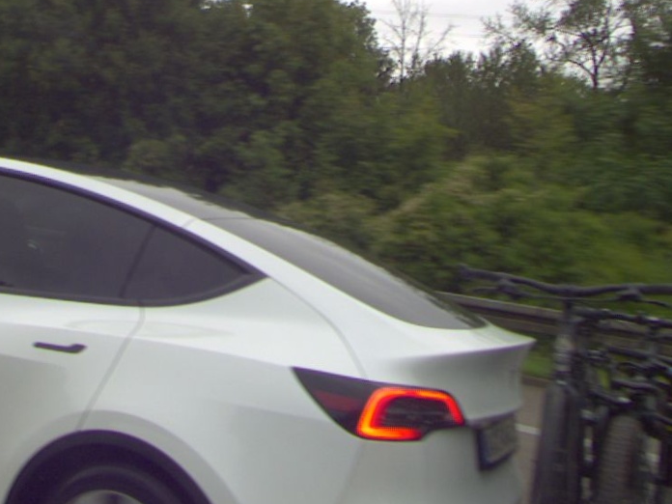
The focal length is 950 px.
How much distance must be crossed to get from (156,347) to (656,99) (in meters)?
19.3

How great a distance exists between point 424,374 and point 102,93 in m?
17.4

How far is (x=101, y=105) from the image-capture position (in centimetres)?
1895

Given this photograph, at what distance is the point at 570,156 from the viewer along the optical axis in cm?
2220

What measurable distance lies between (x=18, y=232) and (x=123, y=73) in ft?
52.8

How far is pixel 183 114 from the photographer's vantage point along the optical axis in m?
19.4

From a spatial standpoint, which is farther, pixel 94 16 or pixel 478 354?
pixel 94 16

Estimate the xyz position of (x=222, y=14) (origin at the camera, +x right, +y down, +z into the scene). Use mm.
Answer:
(-2695, -5368, 22146)

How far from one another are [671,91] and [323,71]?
719 centimetres

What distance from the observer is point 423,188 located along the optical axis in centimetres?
1791

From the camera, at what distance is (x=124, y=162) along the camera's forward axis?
1911cm

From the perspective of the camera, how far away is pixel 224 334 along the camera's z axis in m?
2.92

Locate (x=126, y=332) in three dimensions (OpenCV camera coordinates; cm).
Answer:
(-67, 25, 298)

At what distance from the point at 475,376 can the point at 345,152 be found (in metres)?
17.7

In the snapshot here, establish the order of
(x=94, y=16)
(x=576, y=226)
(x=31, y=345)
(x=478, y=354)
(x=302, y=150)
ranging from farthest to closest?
(x=302, y=150) → (x=94, y=16) → (x=576, y=226) → (x=31, y=345) → (x=478, y=354)

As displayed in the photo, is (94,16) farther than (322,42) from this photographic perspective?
No

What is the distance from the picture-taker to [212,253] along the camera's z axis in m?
3.05

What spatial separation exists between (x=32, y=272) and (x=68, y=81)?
16.4 metres

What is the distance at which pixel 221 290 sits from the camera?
120 inches

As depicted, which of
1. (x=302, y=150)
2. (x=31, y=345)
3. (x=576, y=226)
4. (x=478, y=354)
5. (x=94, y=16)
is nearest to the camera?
(x=478, y=354)

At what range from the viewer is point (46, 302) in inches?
123

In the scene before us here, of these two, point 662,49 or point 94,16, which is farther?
point 662,49

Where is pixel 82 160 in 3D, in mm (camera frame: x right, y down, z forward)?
(-5242, -1804, 19096)
